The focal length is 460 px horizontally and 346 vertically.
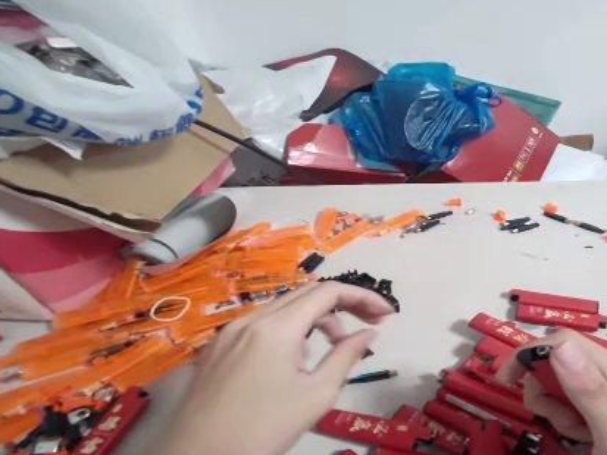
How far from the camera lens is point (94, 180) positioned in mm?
434

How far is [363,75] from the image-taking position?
91.0 centimetres

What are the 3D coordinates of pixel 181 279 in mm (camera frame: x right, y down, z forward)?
(-101, 61, 486)

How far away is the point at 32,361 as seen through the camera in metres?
0.438

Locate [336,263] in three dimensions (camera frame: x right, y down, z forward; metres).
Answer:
(0.034, 0.046, 0.474)

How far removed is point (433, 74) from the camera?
32.88 inches

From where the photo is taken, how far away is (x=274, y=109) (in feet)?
2.702

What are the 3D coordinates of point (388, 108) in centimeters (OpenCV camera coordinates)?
(14.1, -27.1, 78.9)

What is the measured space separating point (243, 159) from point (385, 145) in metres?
0.284

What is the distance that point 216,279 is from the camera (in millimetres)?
481

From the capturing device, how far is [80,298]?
484 mm

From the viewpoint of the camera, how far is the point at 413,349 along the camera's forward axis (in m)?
0.362

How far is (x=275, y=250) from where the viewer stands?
500 mm
